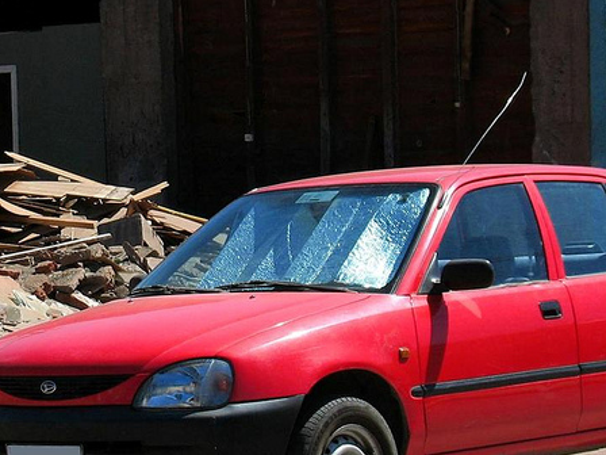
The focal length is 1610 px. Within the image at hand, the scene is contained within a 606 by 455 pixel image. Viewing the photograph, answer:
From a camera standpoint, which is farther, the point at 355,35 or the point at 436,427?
the point at 355,35

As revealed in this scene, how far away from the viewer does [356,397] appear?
6771 millimetres

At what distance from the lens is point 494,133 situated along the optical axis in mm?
17192

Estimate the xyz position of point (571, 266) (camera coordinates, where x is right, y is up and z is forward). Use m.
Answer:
(1.31, -0.19, 7.81)

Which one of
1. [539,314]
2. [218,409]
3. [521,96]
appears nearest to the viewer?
[218,409]

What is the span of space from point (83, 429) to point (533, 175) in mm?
2758

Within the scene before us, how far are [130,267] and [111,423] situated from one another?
7549 millimetres

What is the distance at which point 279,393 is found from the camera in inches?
251

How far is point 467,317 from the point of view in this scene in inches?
281

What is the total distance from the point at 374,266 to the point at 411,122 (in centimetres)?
1057

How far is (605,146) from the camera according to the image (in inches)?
647

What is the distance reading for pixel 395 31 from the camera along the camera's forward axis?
17.7 m

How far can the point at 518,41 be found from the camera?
17069mm

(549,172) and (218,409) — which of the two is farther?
(549,172)

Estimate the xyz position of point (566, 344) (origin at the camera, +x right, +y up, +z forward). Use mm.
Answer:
(1235, -549, 7508)

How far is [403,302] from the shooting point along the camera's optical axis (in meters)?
6.97

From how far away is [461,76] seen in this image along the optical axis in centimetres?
1729

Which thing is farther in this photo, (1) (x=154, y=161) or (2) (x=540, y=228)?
(1) (x=154, y=161)

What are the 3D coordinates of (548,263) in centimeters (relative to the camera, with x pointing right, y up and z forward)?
(118, -17, 769)

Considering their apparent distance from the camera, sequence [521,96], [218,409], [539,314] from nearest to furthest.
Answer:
[218,409], [539,314], [521,96]

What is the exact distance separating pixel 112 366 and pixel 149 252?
8016 mm

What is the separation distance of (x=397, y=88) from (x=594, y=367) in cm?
1031

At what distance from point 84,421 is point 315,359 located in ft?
3.14
